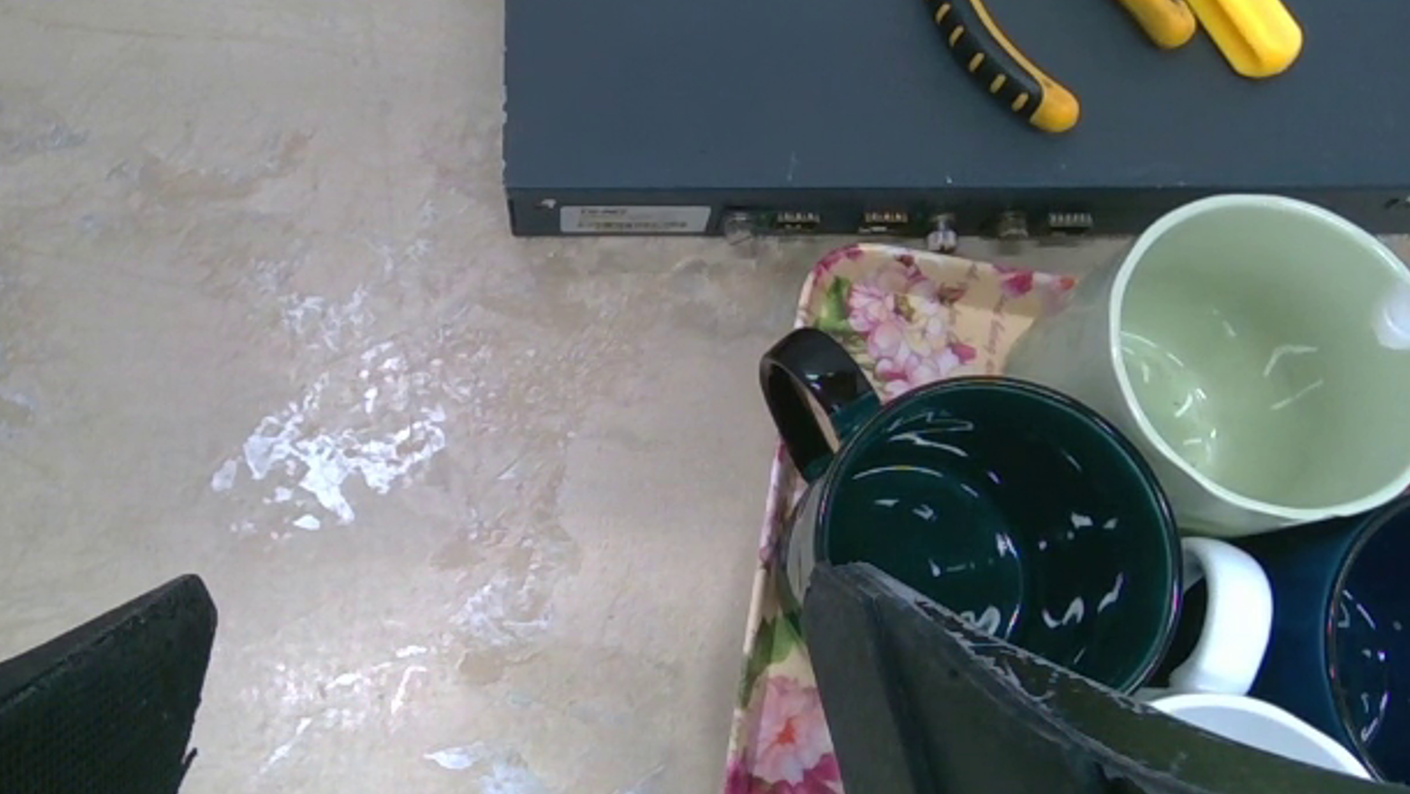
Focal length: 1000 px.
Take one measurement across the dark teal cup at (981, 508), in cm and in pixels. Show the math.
Actual size ≈ 11.1 cm
Endpoints: (788, 451), (1181, 568)
Size in the image = sqrt((1181 - 788)^2 + (568 - 451)^2) = 410 px
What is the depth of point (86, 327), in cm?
34.6
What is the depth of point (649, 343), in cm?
34.5
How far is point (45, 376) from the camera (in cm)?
34.2
